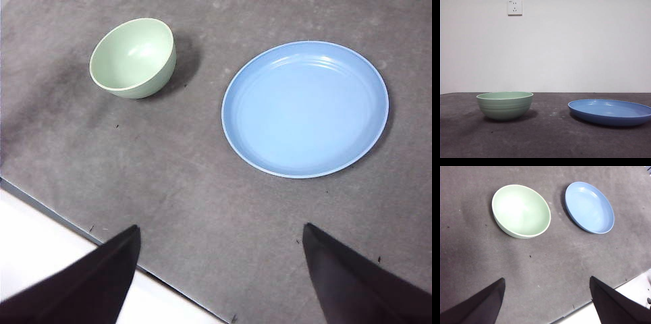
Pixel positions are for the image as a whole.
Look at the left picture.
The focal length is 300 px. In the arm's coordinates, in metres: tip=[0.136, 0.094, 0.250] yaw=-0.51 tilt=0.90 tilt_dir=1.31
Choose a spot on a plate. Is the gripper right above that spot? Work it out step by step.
Plate: at (304, 108)
Where the gripper would land: (285, 289)
Gap right in the image ~ 0.047 m
Gap up in the image ~ 0.218 m
Image right, in the arm's axes = (cos(yaw), sin(yaw)) = (cos(-0.51), sin(-0.51)) = (0.873, -0.488)
Image up, in the arm's axes = (-sin(yaw), cos(yaw)) = (0.488, 0.873)
Move = gap right * image right + gap up * image up = 0.047 * (0.873, -0.488) + 0.218 * (0.488, 0.873) = (0.147, 0.167) m
Target = tip + move = (0.136, 0.094) + (0.147, 0.167) = (0.283, 0.261) m
Length of the move = sqrt(0.147**2 + 0.167**2) = 0.222 m
Lined up (within 0.02 m)? 0.222 >= 0.02, so no
